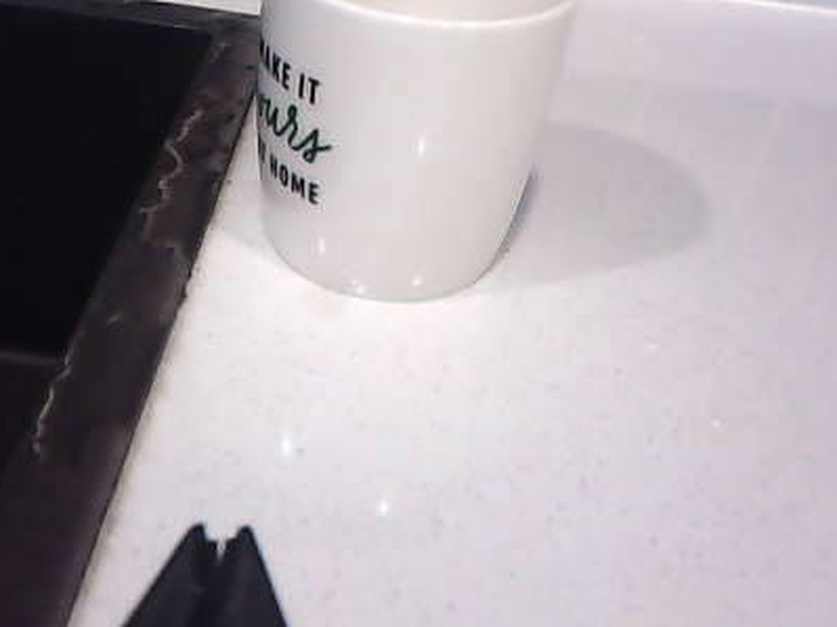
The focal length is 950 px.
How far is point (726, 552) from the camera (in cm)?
22.0
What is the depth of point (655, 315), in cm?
28.9
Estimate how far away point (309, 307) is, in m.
0.277
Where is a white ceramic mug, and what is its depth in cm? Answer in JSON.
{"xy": [414, 28], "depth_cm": 23.0}
